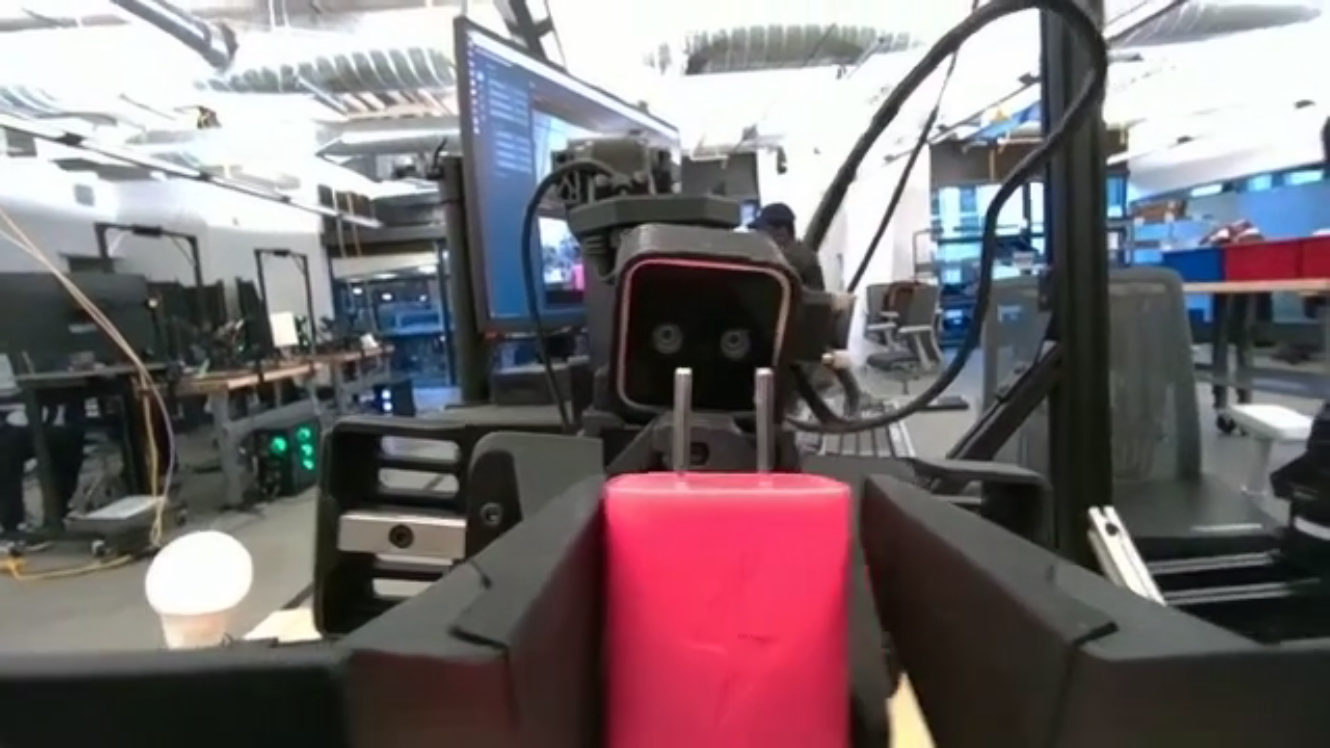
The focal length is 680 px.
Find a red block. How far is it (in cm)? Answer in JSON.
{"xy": [728, 543], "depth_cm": 8.8}
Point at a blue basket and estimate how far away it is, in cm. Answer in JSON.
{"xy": [1208, 258], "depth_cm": 339.3}
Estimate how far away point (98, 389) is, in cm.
348.0
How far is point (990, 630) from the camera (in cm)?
7.0
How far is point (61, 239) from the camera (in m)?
4.020
